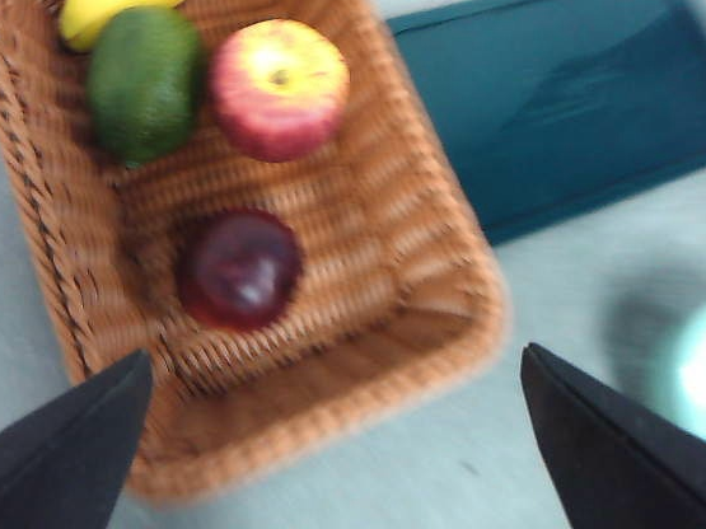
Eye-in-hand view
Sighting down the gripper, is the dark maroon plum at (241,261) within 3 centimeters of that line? No
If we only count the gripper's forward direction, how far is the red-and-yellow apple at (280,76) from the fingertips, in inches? 7.0 inches or so.
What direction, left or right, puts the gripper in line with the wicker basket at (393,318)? I'm going with right.
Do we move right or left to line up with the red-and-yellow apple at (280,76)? left
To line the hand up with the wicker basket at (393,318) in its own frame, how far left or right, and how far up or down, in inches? To line the gripper up with the wicker basket at (393,318) in its own frame, it should move 1.2 inches to the right and 3.6 inches down.
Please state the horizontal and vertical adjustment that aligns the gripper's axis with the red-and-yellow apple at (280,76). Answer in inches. Shift 1.1 inches to the left and 1.6 inches up.
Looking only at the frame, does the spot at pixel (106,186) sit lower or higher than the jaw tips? The spot at pixel (106,186) is higher in the frame.
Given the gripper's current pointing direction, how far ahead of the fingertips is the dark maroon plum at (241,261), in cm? 12.7 centimeters from the fingertips.
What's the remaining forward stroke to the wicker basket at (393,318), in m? It's 0.178 meters.
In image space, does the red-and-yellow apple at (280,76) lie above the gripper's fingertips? Yes.
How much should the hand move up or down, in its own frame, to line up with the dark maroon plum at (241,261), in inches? The up/down move of the end effector in its own frame that lines it up with the dark maroon plum at (241,261) is 1.3 inches down.
